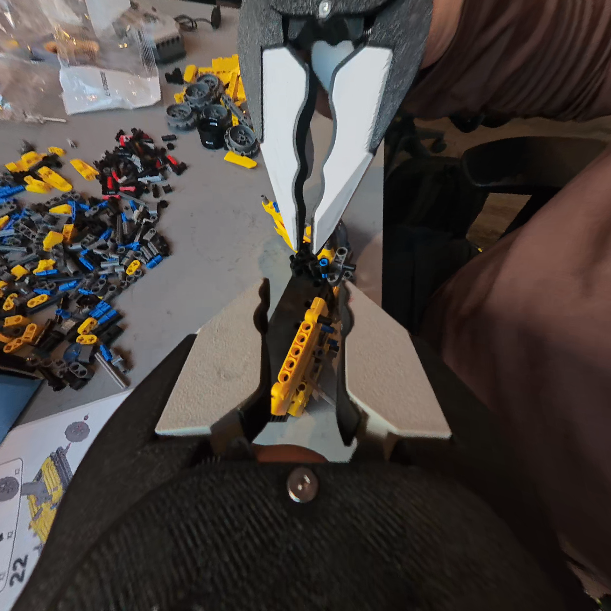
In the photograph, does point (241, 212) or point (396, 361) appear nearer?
point (396, 361)

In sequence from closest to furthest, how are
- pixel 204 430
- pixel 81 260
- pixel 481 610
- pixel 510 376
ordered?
1. pixel 481 610
2. pixel 204 430
3. pixel 510 376
4. pixel 81 260

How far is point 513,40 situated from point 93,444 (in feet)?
1.151

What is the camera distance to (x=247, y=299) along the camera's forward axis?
11.2 centimetres

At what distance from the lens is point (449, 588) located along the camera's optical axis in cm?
3.8

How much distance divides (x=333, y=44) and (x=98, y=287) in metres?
0.245

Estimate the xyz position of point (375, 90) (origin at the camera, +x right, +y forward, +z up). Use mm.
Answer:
(33, 122, 103)

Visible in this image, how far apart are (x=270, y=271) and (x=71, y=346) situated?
0.175 meters

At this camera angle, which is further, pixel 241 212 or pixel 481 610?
pixel 241 212

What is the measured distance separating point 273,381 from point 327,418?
0.264 feet

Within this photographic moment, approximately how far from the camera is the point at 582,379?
0.557ft

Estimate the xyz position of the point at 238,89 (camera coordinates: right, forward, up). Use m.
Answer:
(-0.089, 0.340, 0.286)

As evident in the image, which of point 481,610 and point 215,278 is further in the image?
point 215,278

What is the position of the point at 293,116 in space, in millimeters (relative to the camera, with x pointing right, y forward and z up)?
(-6, 137, 101)

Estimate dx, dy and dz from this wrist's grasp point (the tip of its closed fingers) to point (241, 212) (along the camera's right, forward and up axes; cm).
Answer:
(-7.0, 12.8, 8.6)

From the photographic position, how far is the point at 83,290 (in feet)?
0.743

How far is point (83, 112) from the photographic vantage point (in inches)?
12.75

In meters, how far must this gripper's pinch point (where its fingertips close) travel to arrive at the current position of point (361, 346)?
0.073

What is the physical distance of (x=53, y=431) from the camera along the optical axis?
187mm

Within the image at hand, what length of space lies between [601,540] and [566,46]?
1.205 feet

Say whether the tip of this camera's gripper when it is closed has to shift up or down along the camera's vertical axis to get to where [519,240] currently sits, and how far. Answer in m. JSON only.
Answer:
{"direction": "up", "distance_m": 0.043}

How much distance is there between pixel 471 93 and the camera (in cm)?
23.1

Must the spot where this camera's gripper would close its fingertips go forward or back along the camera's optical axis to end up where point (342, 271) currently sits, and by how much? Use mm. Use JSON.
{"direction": "forward", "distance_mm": 21}

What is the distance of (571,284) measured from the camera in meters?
0.187

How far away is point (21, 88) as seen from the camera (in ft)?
0.982

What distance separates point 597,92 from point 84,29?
0.586 m

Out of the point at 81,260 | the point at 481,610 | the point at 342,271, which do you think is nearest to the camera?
the point at 481,610
